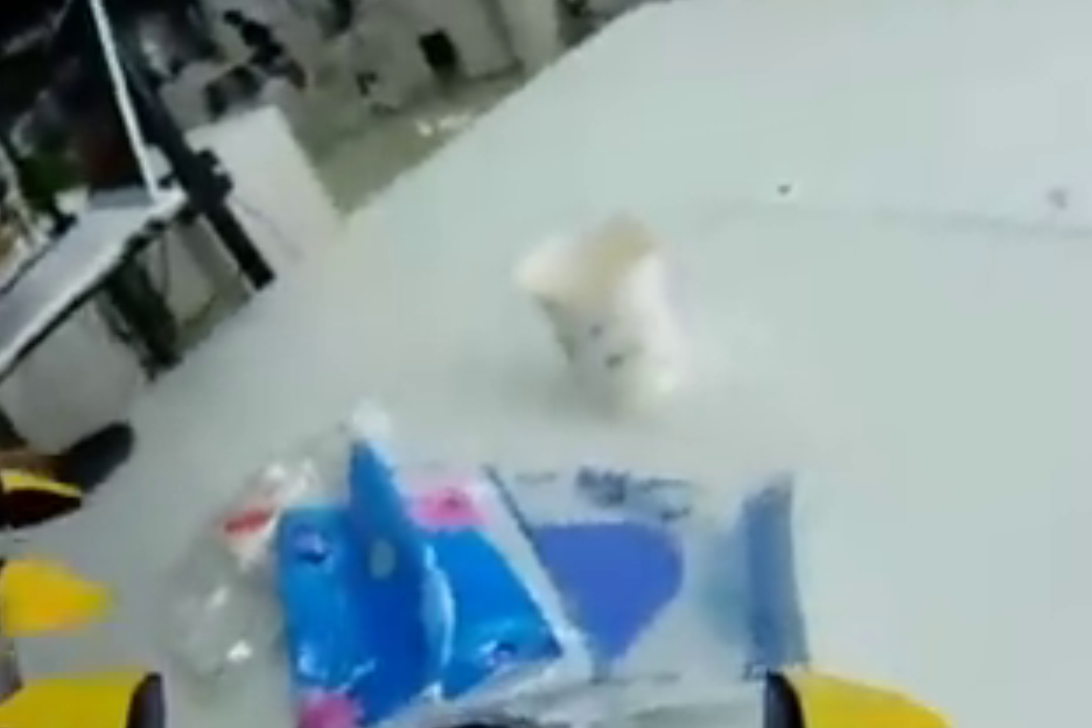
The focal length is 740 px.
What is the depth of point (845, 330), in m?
0.346
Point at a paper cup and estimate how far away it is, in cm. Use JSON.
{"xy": [596, 281], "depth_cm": 34.7}
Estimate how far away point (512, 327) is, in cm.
50.3
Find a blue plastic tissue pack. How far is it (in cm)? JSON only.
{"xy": [589, 596], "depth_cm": 27.5}
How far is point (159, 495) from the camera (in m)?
0.546
